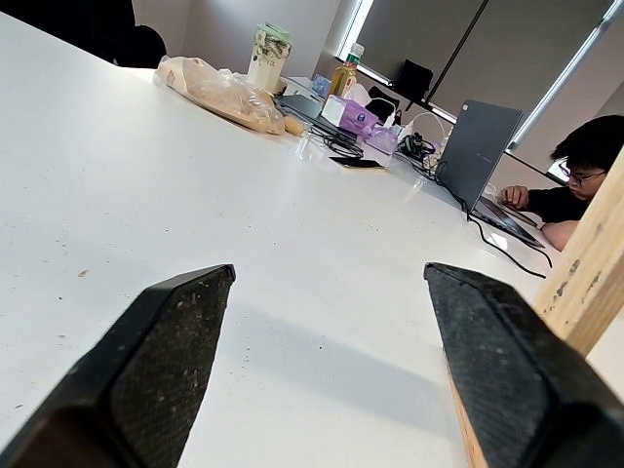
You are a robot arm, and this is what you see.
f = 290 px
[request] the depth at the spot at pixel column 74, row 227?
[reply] About 17 centimeters
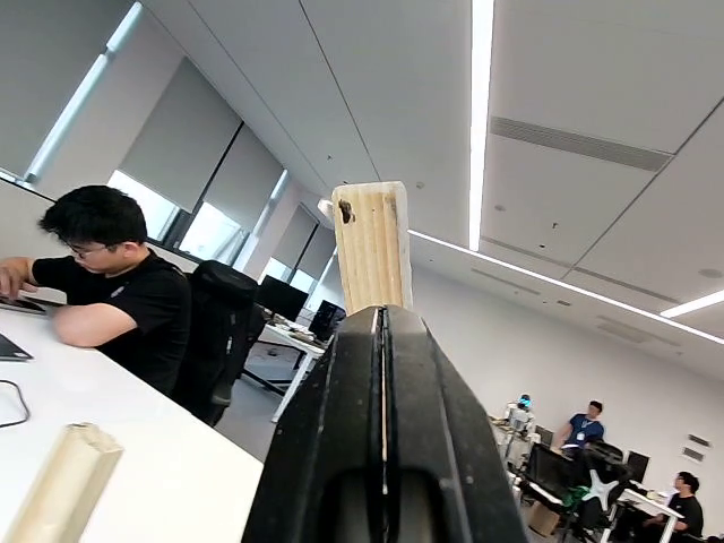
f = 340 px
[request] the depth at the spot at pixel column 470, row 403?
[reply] About 6 centimeters
